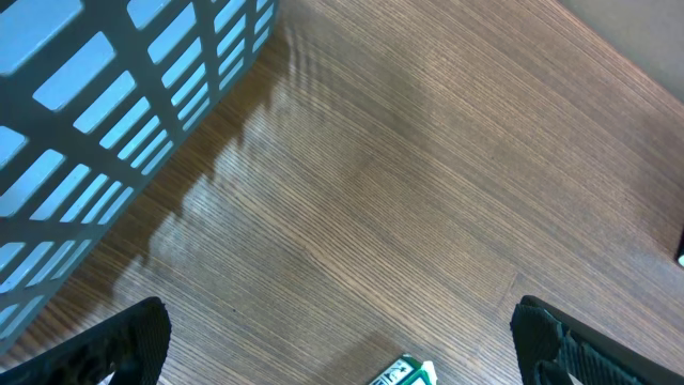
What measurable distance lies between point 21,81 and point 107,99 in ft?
0.121

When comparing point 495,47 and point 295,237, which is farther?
point 495,47

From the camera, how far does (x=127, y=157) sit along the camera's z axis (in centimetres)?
17.1

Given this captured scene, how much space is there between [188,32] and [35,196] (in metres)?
0.086

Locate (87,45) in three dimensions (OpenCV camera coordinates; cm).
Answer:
(-7.5, -4.3, 10.0)

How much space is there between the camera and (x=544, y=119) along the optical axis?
0.342 metres

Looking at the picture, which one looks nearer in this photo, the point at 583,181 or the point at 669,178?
the point at 583,181

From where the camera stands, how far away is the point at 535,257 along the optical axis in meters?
0.311

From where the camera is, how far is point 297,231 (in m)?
0.273

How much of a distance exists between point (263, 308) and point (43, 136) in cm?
18.5

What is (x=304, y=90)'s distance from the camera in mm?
298

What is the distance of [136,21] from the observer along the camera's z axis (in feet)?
0.371

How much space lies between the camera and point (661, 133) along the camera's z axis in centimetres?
36.9

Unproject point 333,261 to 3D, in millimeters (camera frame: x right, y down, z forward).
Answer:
(-7, 53, 274)

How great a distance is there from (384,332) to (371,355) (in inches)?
0.78

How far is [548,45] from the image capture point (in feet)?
1.183

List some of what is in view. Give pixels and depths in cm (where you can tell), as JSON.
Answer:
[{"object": "green packet", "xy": [405, 373]}, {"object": "basket", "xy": [97, 119], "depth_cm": 12.7}]

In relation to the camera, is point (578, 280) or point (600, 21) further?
point (600, 21)
